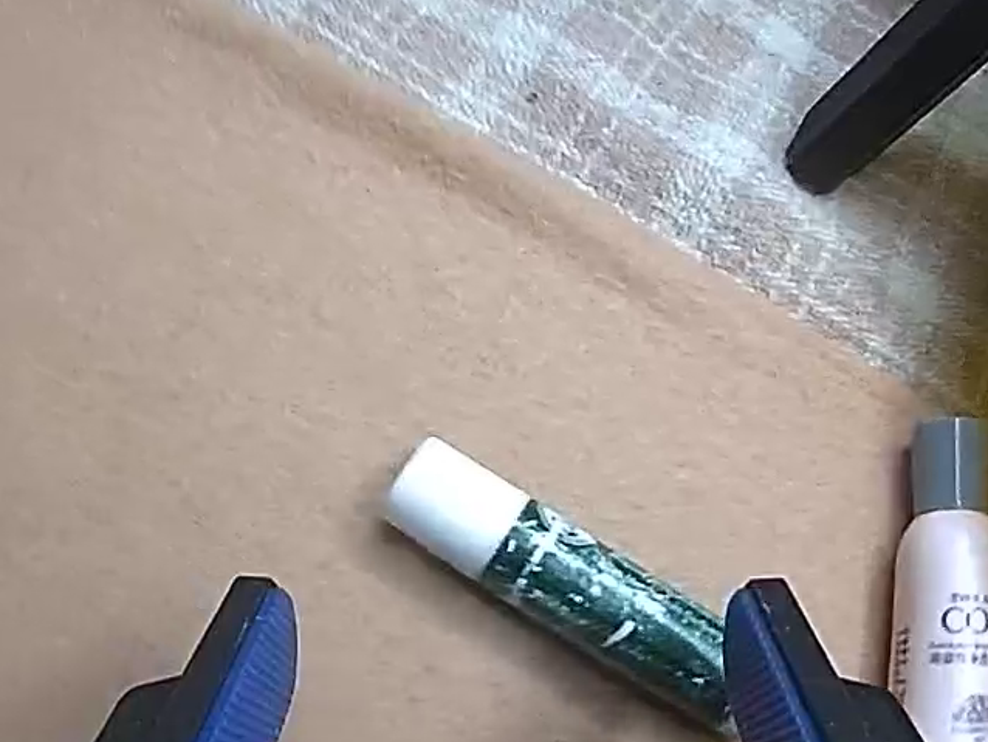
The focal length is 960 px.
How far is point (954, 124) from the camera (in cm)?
20.0
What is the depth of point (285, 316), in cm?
16.6
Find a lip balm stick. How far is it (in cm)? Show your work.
Position in the image: (454, 508)
Edges: (546, 629), (602, 544)
Size in pixels = √((602 − 546)² + (629 − 544)²) = 102 px
Real size ≈ 1.5 cm
Depth = focal length × real size ÷ size in pixels = 960 × 1.5 ÷ 102 = 14.1 cm
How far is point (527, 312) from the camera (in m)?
0.17
